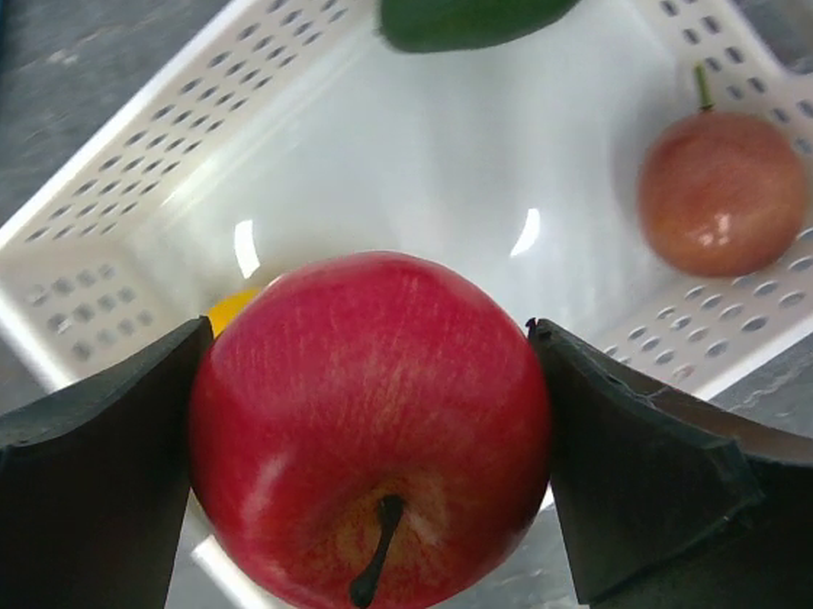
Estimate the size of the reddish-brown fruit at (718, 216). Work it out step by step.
Actual size ≈ 6.3 cm
Edge pixels: (704, 277), (742, 114)
Size in the image = √((742 - 704)² + (277 - 114)²) = 167 px
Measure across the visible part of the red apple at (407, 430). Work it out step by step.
Actual size ≈ 7.0 cm
Edge pixels: (190, 430), (549, 430)
Size in the image = 549 - 190 = 359 px
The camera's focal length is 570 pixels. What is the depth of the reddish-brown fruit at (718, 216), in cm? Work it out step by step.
Distance from the camera = focal length × actual size / size in the image = 570 × 6.3 / 167 = 21.5 cm
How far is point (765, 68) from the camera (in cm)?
20.5
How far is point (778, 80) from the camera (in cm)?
20.3
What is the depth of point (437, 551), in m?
0.106
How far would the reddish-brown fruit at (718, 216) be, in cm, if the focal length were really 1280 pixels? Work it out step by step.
Distance from the camera = focal length × actual size / size in the image = 1280 × 6.3 / 167 = 48.3 cm
